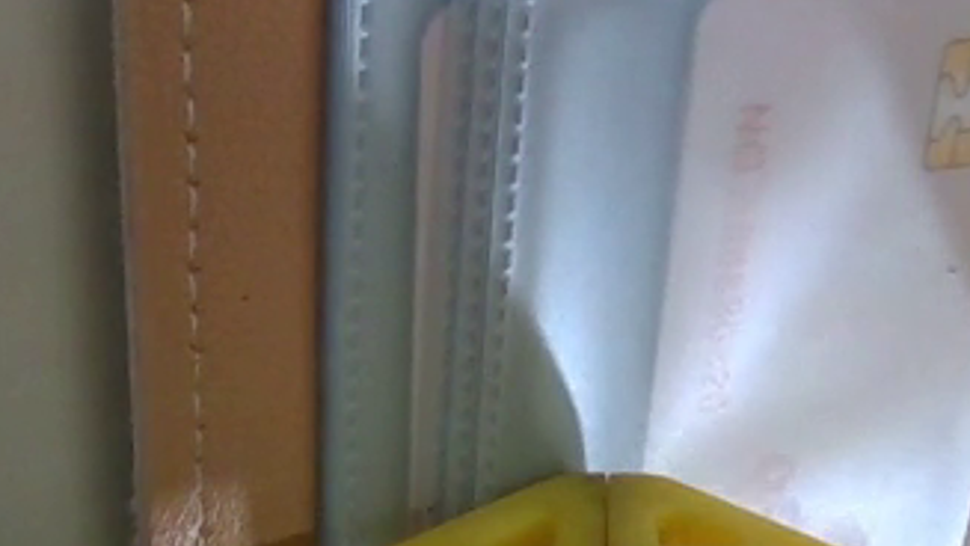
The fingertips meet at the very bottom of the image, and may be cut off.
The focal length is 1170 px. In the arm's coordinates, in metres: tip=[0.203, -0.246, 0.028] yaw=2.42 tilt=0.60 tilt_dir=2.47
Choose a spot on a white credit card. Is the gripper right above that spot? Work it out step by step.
White credit card: pixel (885, 253)
Going straight down, the gripper lands at: (521, 444)
Error right in the picture ≈ 0.027 m
Error up in the picture ≈ 0.018 m
Picture right, in the arm's axes = (cos(yaw), sin(yaw)) = (cos(2.42), sin(2.42)) = (-0.751, 0.661)
Picture up, in the arm's axes = (-sin(yaw), cos(yaw)) = (-0.661, -0.751)
Move = error right * picture right + error up * picture up = 0.027 * (-0.751, 0.661) + 0.018 * (-0.661, -0.751) = (-0.032, 0.004) m
Goal = tip + move = (0.203, -0.246) + (-0.032, 0.004) = (0.171, -0.242) m
Distance to move = sqrt((-0.032)^2 + 0.004^2) = 0.032 m
Lined up (within 0.02 m)? 0.032 >= 0.02, so no
